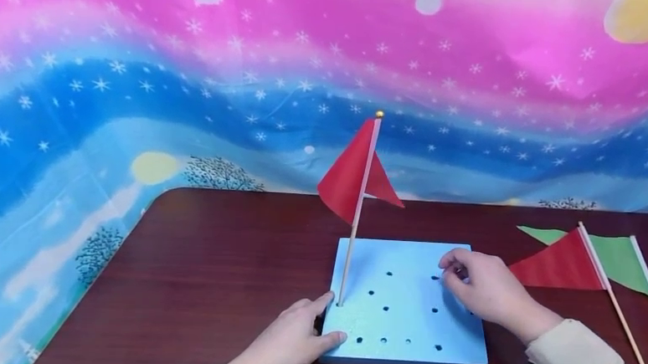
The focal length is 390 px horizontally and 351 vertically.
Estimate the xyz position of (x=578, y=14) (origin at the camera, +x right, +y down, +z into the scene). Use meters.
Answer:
(0.263, -0.194, 0.386)

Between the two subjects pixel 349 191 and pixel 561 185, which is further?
pixel 561 185

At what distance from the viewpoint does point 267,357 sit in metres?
0.391

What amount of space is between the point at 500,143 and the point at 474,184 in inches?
4.29

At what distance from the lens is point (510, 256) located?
58.9 cm

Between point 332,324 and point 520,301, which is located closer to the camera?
point 520,301

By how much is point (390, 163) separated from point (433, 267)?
0.688 ft

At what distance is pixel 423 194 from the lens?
684 millimetres

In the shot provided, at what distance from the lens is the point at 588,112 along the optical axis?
458 millimetres

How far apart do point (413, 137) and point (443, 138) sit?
4.8 centimetres

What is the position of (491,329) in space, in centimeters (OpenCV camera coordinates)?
(21.0, 20.7, 46.0)

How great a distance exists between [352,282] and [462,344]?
16.7 cm

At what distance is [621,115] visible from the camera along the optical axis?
18.10 inches

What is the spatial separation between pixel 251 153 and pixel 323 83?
6.68 inches

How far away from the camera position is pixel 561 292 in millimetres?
520

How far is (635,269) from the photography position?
0.530 meters

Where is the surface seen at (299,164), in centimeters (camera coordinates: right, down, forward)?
(-3.7, -3.0, 63.6)

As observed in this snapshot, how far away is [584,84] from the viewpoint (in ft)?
1.410

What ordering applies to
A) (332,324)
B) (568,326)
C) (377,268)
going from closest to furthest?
1. (568,326)
2. (332,324)
3. (377,268)

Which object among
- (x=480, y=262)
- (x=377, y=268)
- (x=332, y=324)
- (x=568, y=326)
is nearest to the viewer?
(x=568, y=326)

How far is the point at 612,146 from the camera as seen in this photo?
555mm

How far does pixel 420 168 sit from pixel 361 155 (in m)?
0.269

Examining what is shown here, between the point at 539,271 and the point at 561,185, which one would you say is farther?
the point at 561,185
